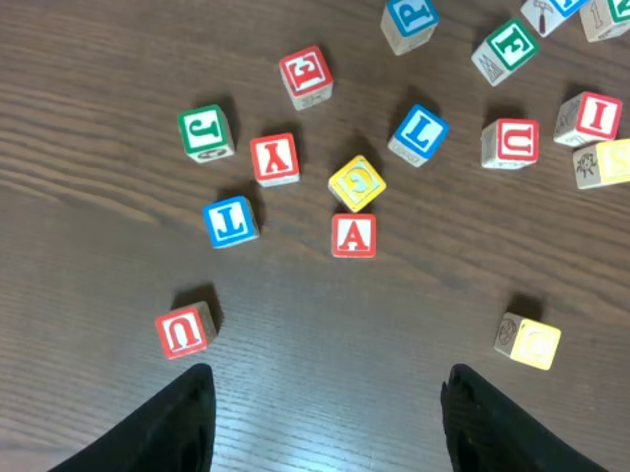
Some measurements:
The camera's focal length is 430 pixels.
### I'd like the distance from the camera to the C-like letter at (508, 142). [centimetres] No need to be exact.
30 centimetres

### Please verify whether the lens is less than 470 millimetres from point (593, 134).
Yes

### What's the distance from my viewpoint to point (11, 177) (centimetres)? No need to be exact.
33 centimetres

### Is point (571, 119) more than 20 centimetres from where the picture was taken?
Yes

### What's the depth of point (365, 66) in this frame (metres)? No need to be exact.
0.33 metres

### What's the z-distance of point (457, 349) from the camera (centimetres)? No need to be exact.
33 centimetres

